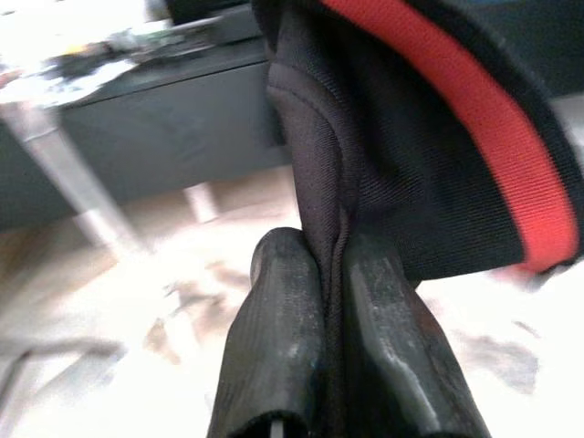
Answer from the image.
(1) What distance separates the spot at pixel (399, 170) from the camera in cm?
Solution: around 9.7 cm
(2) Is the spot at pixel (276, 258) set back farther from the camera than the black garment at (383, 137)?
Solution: no
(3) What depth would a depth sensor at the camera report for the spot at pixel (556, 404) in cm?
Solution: around 68.2 cm
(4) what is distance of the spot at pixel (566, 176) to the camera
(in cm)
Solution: around 7.3 cm
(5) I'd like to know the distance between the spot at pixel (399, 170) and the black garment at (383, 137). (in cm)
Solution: around 1.0 cm
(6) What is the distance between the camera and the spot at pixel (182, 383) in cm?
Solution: around 83.5 cm
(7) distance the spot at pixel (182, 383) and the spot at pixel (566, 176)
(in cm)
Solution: around 91.1 cm
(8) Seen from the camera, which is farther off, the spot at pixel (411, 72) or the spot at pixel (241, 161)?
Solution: the spot at pixel (241, 161)
